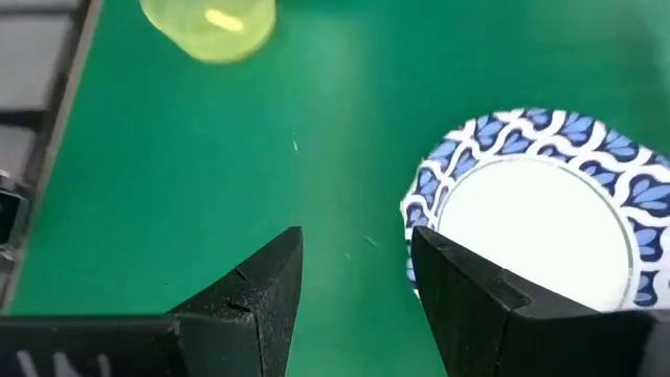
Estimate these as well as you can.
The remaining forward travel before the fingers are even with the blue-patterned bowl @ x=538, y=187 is 0.136 meters.
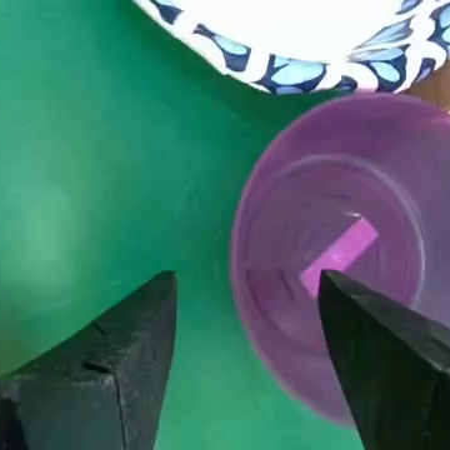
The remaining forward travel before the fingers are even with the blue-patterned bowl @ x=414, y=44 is 0.068 meters.
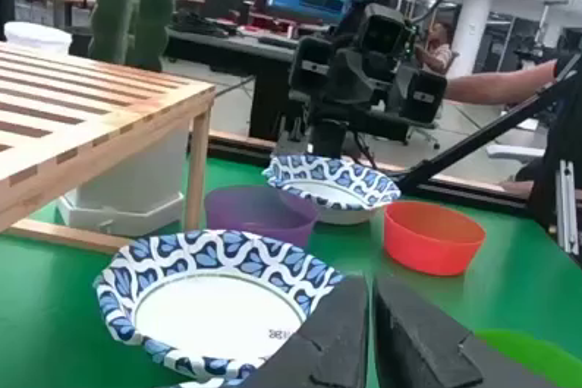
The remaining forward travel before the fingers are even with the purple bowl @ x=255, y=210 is 0.410 meters.
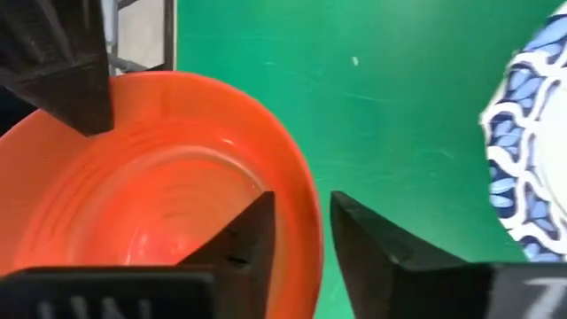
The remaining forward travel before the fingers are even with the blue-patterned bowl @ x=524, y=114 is 0.055 meters.
